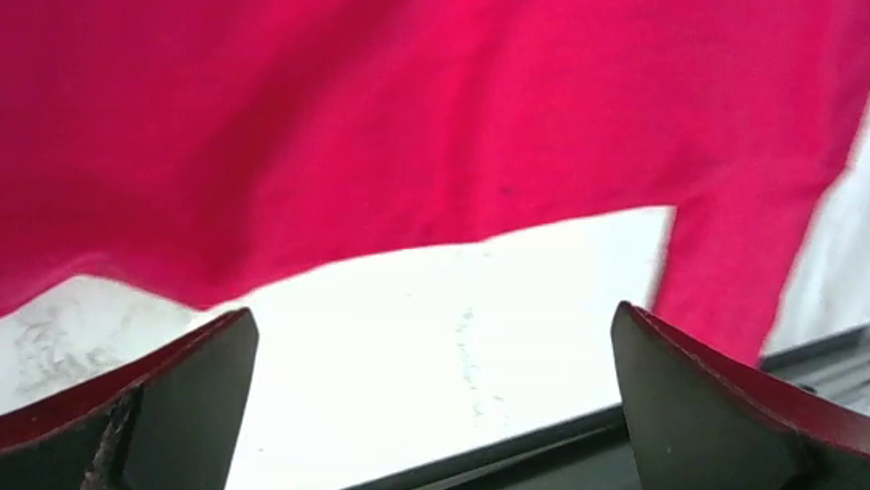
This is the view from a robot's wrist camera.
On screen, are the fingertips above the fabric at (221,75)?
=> no
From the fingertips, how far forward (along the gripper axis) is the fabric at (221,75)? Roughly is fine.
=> about 0.09 m
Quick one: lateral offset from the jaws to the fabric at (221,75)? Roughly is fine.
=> 0.07 m to the left
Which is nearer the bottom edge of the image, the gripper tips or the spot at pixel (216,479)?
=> the spot at pixel (216,479)
